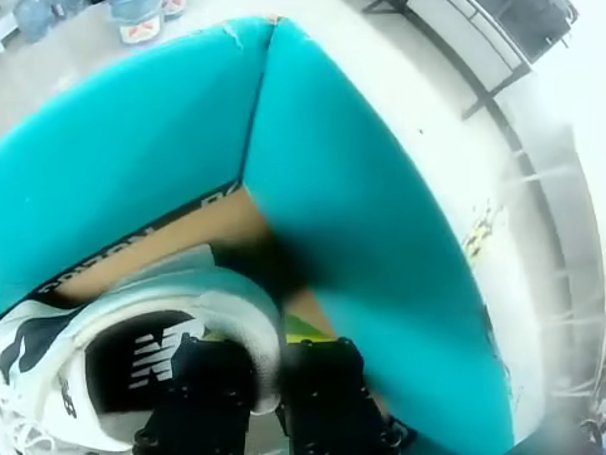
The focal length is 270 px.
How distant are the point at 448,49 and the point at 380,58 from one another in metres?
0.953

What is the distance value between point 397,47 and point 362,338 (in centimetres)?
208.2

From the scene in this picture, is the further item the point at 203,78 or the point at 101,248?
the point at 101,248

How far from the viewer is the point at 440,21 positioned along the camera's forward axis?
157.5 cm

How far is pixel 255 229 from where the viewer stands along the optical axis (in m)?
0.202

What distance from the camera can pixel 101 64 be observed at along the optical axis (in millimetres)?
898

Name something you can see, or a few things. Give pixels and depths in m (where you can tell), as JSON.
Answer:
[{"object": "shoebox", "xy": [369, 201], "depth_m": 0.096}, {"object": "shoe", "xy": [30, 352]}]

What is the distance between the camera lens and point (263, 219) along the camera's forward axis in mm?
205

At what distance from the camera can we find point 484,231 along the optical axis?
140.5 cm

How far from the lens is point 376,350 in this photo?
0.158 metres

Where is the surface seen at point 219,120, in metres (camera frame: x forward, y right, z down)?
(0.107, -0.036, -0.048)

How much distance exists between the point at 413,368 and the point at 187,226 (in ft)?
0.595

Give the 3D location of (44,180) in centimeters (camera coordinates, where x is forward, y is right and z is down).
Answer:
(6.1, -9.3, -1.6)

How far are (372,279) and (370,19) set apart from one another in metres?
2.233

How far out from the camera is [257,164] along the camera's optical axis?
0.514ft

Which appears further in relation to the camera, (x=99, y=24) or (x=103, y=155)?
(x=99, y=24)

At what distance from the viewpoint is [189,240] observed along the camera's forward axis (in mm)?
186

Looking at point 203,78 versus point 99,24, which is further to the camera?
point 99,24
